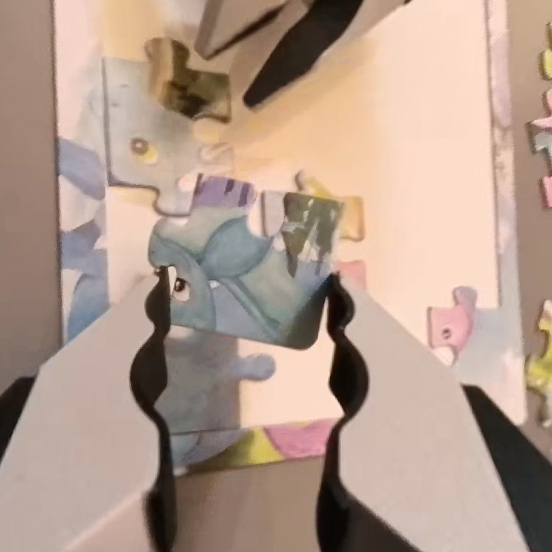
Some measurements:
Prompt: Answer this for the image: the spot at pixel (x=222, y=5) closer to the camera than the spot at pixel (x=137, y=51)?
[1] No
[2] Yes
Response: 2

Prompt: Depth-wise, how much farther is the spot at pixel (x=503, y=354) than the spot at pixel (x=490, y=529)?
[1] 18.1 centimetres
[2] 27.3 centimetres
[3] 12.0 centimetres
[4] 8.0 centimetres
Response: 1

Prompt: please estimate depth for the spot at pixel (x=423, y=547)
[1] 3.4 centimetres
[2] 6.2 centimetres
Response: 2

